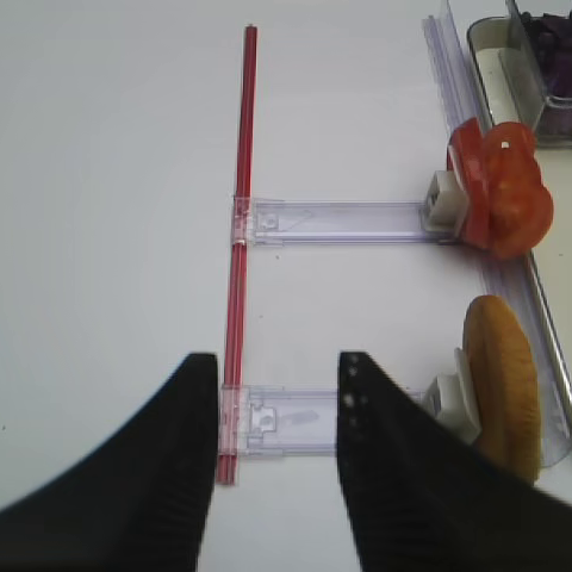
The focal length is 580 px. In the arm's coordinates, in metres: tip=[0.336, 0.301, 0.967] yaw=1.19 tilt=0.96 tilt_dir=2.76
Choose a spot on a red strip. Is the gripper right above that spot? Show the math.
Red strip: pixel (237, 285)
Where the gripper would land: (273, 547)
Offset right in the picture ~ -0.021 m
Offset up in the picture ~ 0.154 m
Picture right, in the arm's axes = (cos(yaw), sin(yaw)) = (cos(1.19), sin(1.19)) = (0.372, 0.928)
Picture up, in the arm's axes = (-sin(yaw), cos(yaw)) = (-0.928, 0.372)
Move = offset right * picture right + offset up * picture up = -0.021 * (0.372, 0.928) + 0.154 * (-0.928, 0.372) = (-0.151, 0.038) m
New position = tip + move = (0.336, 0.301) + (-0.151, 0.038) = (0.185, 0.339) m
Length of the move = sqrt((-0.151)**2 + 0.038**2) = 0.156 m
Lined up (within 0.02 m)? 0.156 >= 0.02, so no
